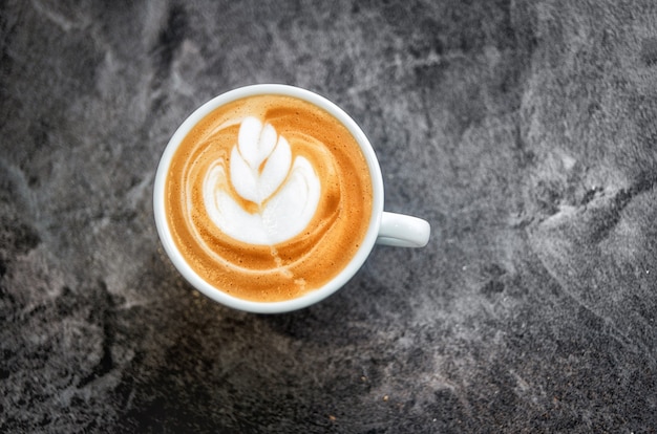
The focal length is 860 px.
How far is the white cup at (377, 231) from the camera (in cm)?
35.7
